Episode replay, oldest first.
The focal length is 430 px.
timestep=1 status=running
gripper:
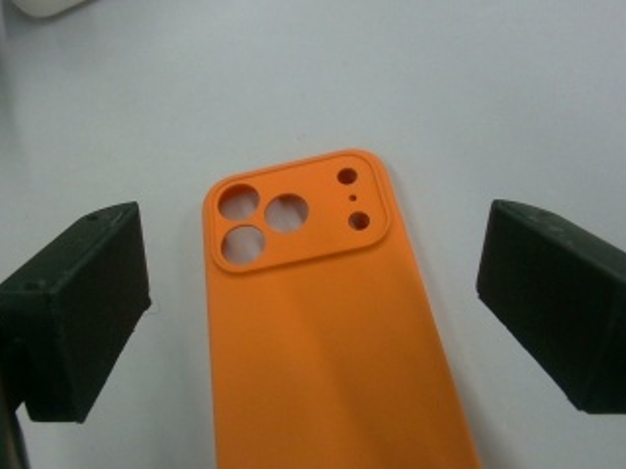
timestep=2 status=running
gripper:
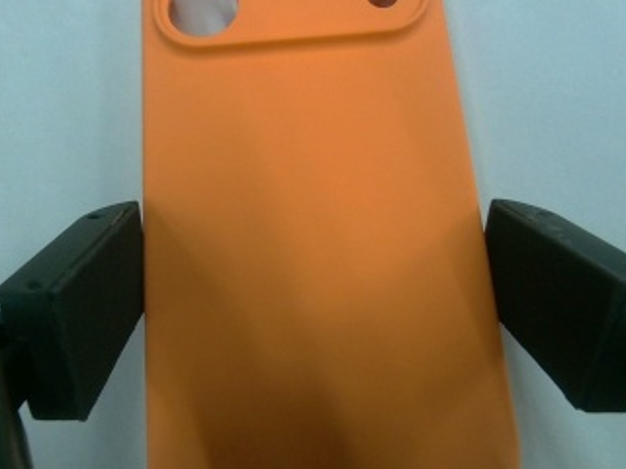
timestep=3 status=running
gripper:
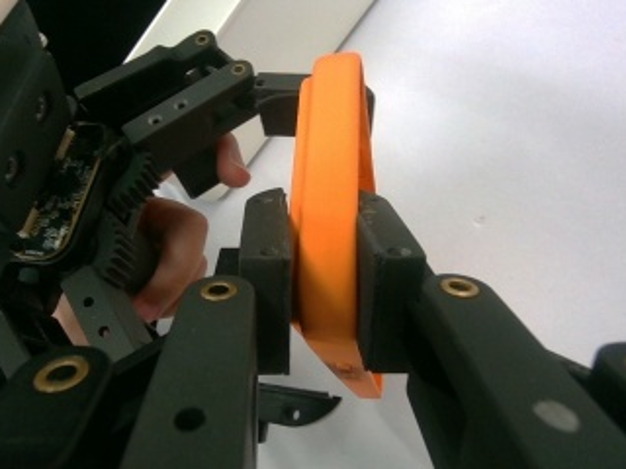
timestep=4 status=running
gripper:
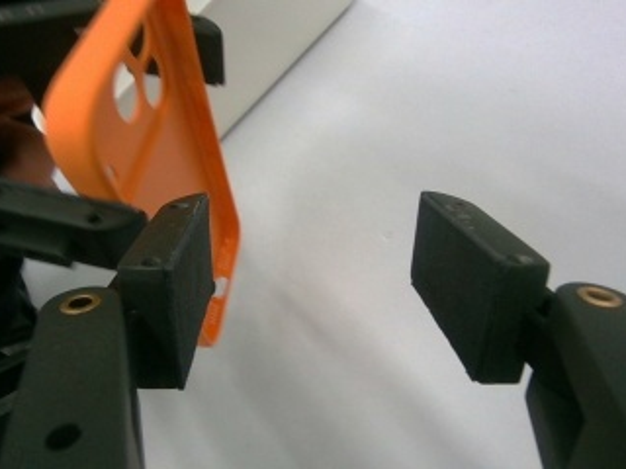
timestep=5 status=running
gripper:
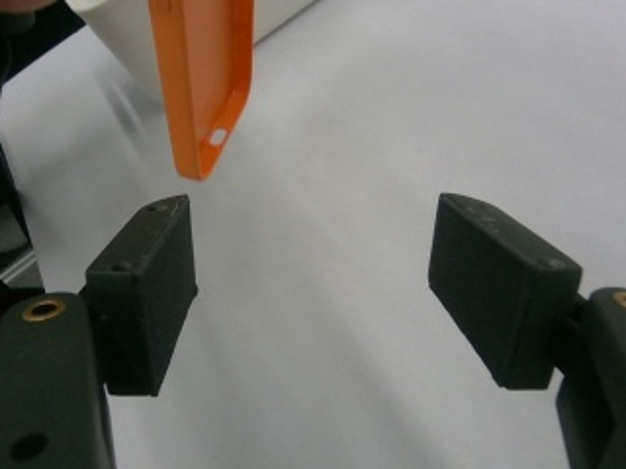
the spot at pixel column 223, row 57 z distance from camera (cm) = 19
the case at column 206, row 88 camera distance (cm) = 17
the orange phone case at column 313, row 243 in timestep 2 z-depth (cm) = 8
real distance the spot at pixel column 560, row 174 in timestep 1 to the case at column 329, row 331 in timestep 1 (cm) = 11
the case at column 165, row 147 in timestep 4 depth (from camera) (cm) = 15
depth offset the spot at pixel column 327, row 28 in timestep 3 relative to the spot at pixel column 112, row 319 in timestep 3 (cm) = 20
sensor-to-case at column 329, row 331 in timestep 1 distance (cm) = 14
